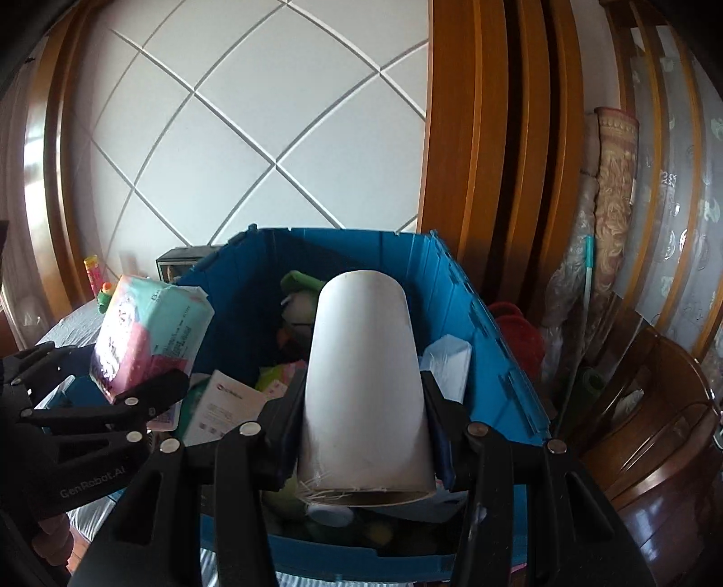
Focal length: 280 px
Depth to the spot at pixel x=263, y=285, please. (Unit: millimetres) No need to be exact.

582 mm.

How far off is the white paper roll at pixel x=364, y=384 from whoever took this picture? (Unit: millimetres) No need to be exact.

89 mm.

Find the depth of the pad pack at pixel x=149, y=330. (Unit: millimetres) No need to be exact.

111 mm.

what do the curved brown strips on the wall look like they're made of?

wood, by the look of it

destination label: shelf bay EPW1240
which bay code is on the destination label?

EPW1240

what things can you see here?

bin, white roll, soft pack, grippers, rolled-up mat, wood trim

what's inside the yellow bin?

the bin is actually blue, and it holds a jumble of boxes, packs and other items.

